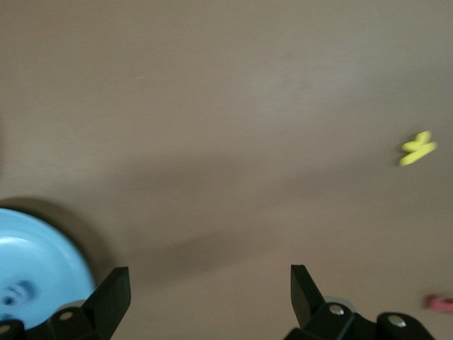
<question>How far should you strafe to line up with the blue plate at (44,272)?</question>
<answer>left: 184 mm</answer>
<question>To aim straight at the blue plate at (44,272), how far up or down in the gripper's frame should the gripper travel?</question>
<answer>down: 63 mm</answer>
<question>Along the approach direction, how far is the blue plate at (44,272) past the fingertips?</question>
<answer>122 mm</answer>
